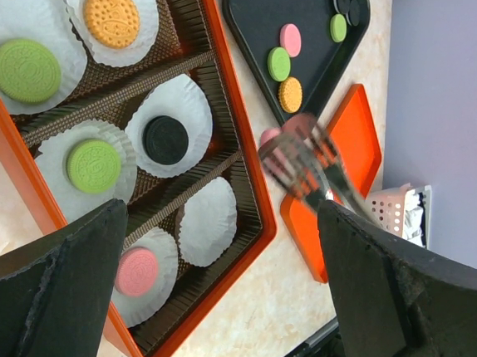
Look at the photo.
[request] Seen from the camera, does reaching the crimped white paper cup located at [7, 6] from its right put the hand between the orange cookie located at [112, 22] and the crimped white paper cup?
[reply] Yes.
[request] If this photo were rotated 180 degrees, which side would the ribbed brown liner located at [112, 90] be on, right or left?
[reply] Right.
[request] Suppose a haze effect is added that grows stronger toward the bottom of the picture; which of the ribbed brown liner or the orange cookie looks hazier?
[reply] The ribbed brown liner.
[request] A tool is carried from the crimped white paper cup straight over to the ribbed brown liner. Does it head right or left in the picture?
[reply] Right.
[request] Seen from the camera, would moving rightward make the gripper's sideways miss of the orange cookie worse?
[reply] Yes.
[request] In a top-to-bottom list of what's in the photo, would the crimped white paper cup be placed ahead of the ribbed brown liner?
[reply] Yes.
